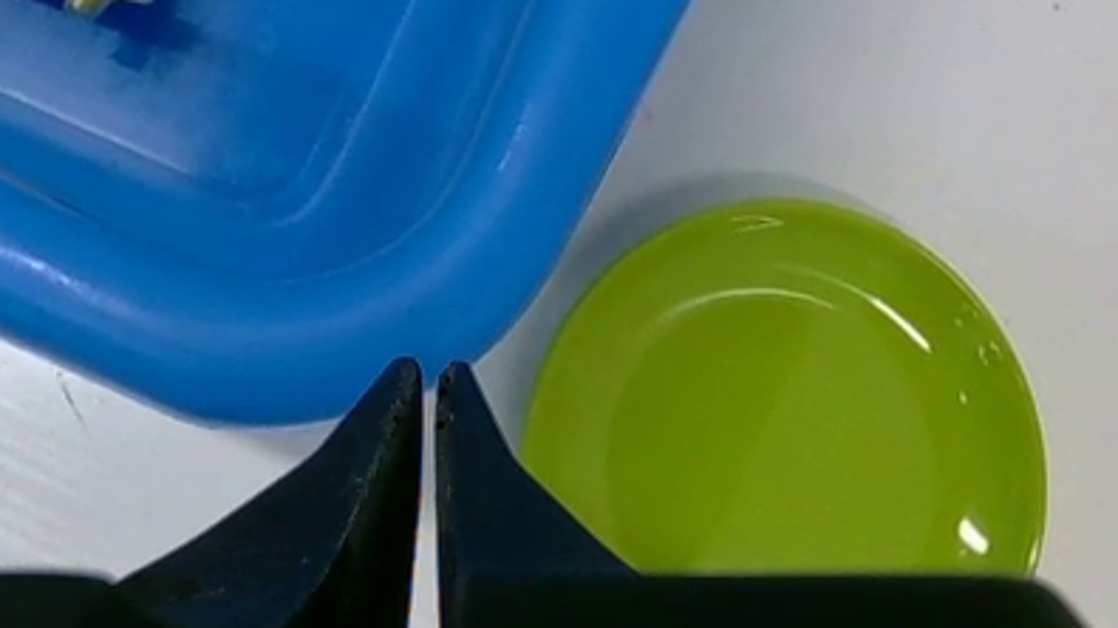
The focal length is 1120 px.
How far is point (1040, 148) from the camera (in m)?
0.344
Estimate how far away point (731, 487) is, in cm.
31.1
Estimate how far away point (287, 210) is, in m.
0.306
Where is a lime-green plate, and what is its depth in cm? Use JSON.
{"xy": [776, 391], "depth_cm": 31.7}
